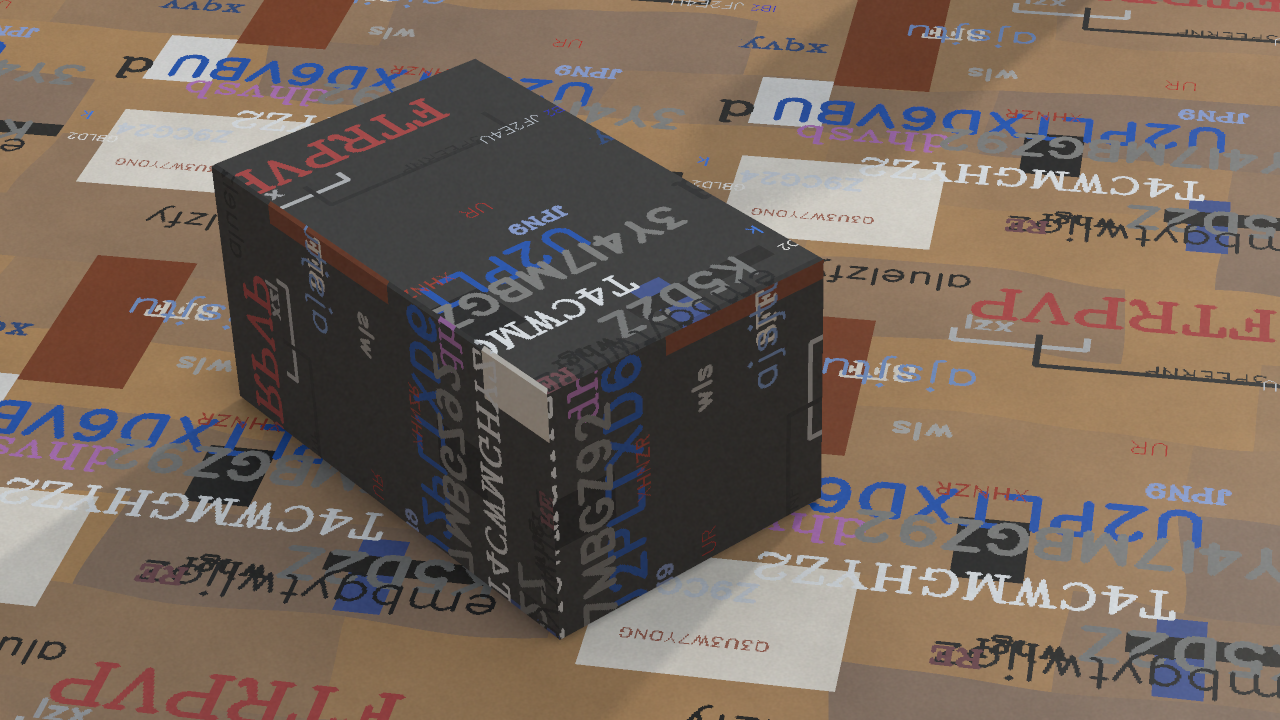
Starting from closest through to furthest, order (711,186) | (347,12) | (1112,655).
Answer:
(1112,655) < (711,186) < (347,12)

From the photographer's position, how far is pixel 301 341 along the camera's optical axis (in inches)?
27.68

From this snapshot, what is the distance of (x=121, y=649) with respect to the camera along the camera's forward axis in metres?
0.66

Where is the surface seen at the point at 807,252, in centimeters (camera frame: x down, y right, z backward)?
(-2.4, 3.8, -66.4)

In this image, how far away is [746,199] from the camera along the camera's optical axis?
818mm

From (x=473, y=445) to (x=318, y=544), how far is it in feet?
0.19

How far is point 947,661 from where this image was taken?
0.65 m

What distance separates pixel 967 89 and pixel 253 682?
322mm

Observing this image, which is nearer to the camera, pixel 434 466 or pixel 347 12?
pixel 434 466

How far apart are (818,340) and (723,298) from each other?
0.04 m

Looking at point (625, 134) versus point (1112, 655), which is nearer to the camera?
point (1112, 655)

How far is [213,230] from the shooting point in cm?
81.1

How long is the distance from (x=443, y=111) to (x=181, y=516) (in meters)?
0.12

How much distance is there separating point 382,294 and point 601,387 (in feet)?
0.20

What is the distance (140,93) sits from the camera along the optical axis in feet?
2.88

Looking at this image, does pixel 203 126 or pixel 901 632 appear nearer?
pixel 901 632

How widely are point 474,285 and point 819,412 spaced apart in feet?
0.29

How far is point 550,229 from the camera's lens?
67.5 cm

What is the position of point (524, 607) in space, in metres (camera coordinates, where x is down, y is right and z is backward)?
(0.056, -0.026, -0.666)

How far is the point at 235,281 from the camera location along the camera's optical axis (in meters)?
0.72

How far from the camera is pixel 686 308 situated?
0.65m

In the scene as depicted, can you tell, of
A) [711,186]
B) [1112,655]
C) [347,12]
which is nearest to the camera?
[1112,655]

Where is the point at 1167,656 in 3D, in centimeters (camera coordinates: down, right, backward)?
(6.6, 11.7, -65.0)
